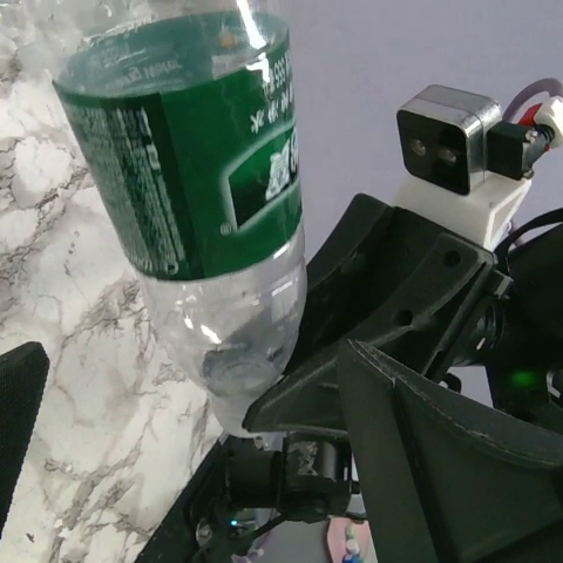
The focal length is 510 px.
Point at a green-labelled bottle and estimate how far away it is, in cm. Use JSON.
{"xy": [205, 153], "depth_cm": 12.2}
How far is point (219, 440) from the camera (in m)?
0.594
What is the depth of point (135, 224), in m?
0.139
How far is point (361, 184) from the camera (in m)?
0.730
